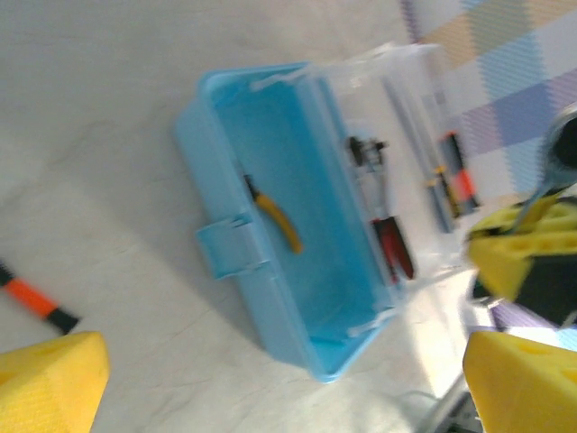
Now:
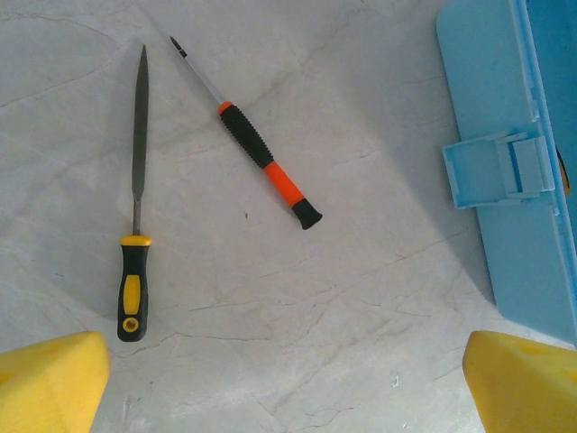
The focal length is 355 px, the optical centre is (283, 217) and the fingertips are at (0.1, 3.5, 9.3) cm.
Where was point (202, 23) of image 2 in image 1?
out of view
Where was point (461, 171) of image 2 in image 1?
[213, 249]
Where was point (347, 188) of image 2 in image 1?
[108, 284]
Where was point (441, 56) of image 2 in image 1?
[182, 156]
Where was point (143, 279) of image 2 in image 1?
out of view
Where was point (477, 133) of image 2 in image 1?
[218, 218]
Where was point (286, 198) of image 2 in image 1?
[38, 311]
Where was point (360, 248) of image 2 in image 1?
[130, 337]
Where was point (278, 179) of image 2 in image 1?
[25, 294]
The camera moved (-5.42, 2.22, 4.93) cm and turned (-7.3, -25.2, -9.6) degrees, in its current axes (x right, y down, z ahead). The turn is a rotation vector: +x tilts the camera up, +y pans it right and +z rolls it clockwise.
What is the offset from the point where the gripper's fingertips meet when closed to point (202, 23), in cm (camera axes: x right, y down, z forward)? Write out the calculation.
In image 1: out of view, so can't triangulate
Depth ≈ 22.1 cm
Right of the camera = (x − centre x) × depth / focal length = (202 − 283) × 22.1 / 355 = -5.0 cm
Down from the camera = (y − centre y) × depth / focal length = (23 − 217) × 22.1 / 355 = -12.1 cm
Offset = (right, down, depth) − fingertips = (-5.0, -12.1, 22.1) − (0.1, 3.5, 9.3) = (-5.1, -15.6, 12.8) cm
Between the fingers? no
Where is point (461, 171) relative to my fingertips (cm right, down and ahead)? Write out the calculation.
In image 1: (213, 249)
Lens distortion: small
Corrected for the turn = (213, 249) rotated by (7.3, 25.2, 9.6) degrees = (371, 204)
Shift in x = 371 − 461 = -90 px
Pixels from centre = 371 − 283 = 88 px
Depth = (focal length × move right − pixels from centre × move ahead) / shift = (355 × (-5.42) − 88 × 4.93) / (-90) = (-1924.1 − 433.84) / (-90) = -2357.94 / (-90) = 26.2 cm
Right of the camera = (x − centre x) × depth / focal length = (461 − 283) × 26.2 / 355 = 13.1 cm
Down from the camera = (y − centre y) × depth / focal length = (171 − 217) × 26.2 / 355 = -3.4 cm
Offset = (right, down, depth) − fingertips = (13.1, -3.4, 26.2) − (0.1, 3.5, 9.3) = (13.0, -6.9, 16.9) cm
Between the fingers? no
